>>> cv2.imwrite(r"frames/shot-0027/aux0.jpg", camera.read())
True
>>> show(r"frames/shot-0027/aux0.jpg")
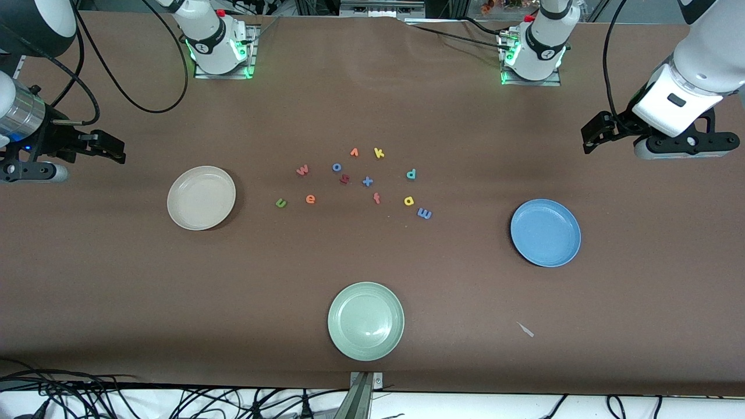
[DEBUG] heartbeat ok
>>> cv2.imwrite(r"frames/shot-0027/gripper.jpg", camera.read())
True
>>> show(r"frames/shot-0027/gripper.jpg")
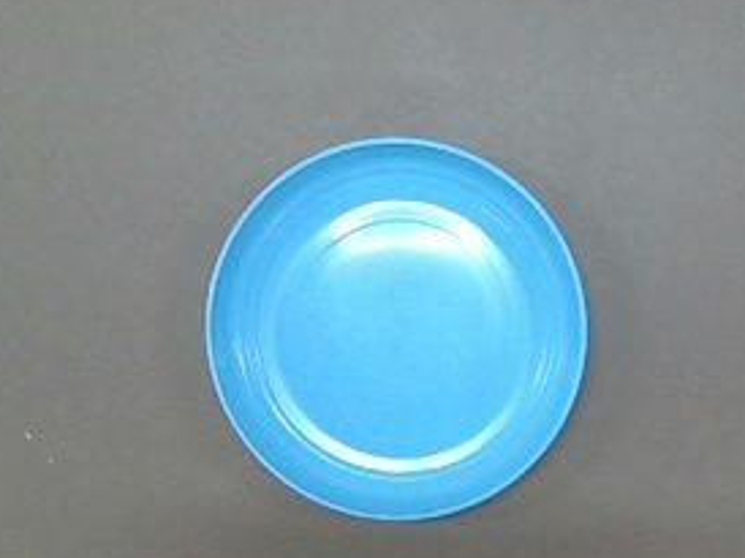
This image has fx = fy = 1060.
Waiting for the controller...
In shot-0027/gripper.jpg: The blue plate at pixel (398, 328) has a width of 200 mm.
